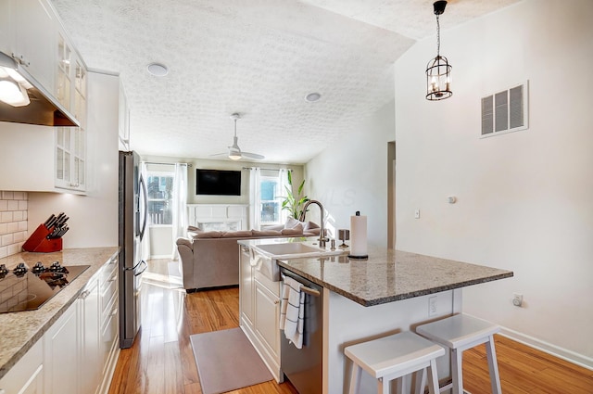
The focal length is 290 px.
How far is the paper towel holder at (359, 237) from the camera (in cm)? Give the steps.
Edge pixels: (358, 210), (358, 258)
Physical span ≈ 32.1 cm
Apparent span = 258 - 210 = 48 px
Depth = focal length * physical span / apparent span = 290 * 32.1 / 48 = 193.9 cm
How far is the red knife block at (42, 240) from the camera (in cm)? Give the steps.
Edge pixels: (21, 246), (62, 246)
Physical span ≈ 29.0 cm
Apparent span = 62 - 21 = 41 px
Depth = focal length * physical span / apparent span = 290 * 29.0 / 41 = 205.1 cm
